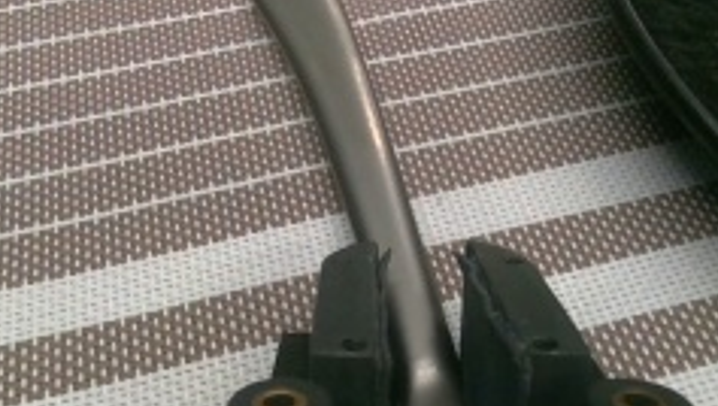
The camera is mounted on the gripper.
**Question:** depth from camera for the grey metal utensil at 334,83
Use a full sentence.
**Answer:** The camera sees the grey metal utensil at 334,83 at a depth of 0.138 meters.

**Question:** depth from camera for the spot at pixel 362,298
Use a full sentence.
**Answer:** The camera sees the spot at pixel 362,298 at a depth of 0.080 meters.

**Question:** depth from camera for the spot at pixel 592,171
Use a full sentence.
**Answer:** The camera sees the spot at pixel 592,171 at a depth of 0.131 meters.

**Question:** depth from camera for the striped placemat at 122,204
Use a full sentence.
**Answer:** The camera sees the striped placemat at 122,204 at a depth of 0.127 meters.

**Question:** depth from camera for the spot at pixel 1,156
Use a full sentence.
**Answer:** The camera sees the spot at pixel 1,156 at a depth of 0.135 meters.

